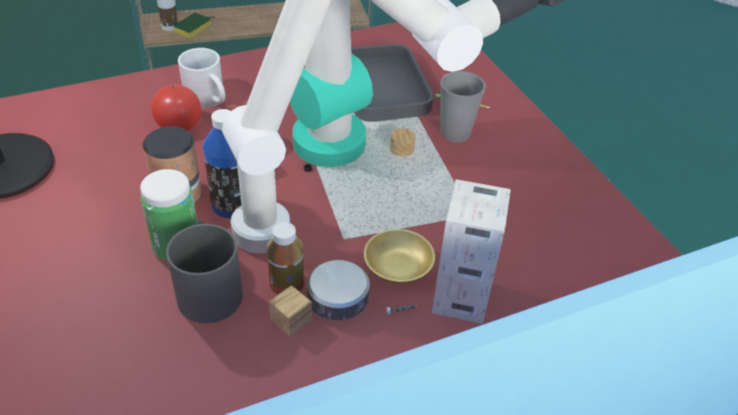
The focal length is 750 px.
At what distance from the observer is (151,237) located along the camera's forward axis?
1.051m

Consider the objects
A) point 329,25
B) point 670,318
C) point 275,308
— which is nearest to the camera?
point 670,318

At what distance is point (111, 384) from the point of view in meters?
0.925

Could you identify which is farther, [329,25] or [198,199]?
[198,199]

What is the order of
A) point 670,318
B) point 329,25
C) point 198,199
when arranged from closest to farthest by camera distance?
point 670,318, point 329,25, point 198,199

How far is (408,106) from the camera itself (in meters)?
1.326

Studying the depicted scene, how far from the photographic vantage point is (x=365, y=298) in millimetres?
1006

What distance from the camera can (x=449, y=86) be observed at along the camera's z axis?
1.279 m

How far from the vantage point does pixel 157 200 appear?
3.243ft

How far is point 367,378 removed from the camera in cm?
62.7

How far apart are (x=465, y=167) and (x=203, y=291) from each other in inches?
20.03

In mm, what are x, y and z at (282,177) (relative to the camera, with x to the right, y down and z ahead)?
(-141, -49, 1215)

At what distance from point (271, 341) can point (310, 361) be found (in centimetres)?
6.1

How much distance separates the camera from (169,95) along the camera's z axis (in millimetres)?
1237

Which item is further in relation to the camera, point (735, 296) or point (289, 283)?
point (289, 283)

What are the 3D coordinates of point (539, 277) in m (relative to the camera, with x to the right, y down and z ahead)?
(0.247, 0.101, 1.081)

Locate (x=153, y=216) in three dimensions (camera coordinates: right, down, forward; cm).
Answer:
(-29.0, 1.2, 100.7)

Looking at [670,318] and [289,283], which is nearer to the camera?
[670,318]

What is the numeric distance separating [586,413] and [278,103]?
0.526 m

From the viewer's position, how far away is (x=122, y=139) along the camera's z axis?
49.94 inches

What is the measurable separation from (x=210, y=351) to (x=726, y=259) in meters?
0.618

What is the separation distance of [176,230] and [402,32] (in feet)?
2.429

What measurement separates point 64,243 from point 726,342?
90.3 cm
